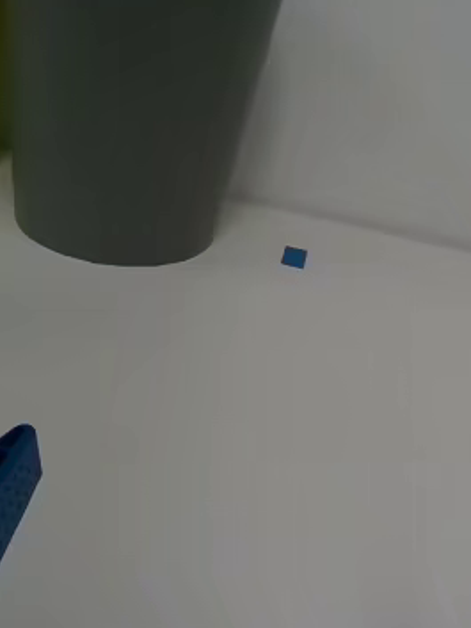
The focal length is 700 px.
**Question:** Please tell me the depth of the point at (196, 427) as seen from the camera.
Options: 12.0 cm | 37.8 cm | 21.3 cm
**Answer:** 37.8 cm

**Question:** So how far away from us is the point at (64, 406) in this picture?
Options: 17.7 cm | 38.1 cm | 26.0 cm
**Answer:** 38.1 cm

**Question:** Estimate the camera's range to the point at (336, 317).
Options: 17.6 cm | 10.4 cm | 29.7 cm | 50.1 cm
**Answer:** 50.1 cm

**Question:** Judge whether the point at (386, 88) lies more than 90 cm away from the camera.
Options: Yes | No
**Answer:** No

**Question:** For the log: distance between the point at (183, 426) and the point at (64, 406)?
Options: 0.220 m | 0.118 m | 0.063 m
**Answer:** 0.063 m

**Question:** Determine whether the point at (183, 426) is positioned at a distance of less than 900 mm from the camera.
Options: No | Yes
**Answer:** Yes

